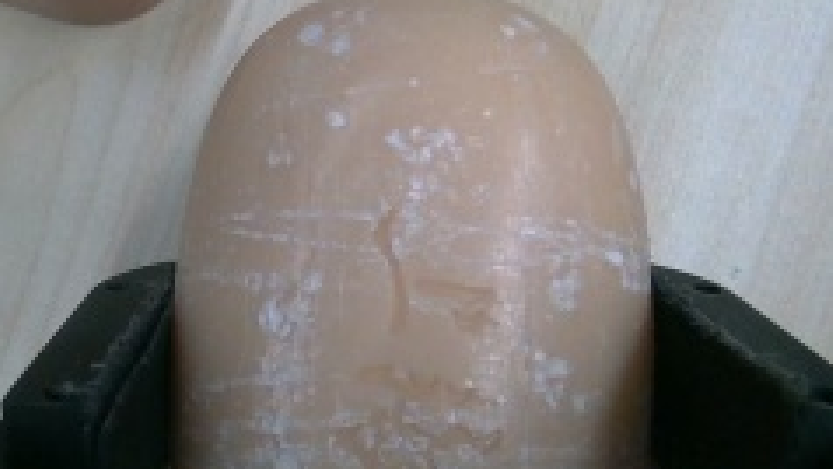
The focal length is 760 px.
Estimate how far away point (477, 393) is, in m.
0.073
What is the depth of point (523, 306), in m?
0.075
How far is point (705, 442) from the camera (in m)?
0.079
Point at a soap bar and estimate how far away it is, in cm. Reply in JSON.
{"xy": [414, 271], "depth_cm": 7.4}
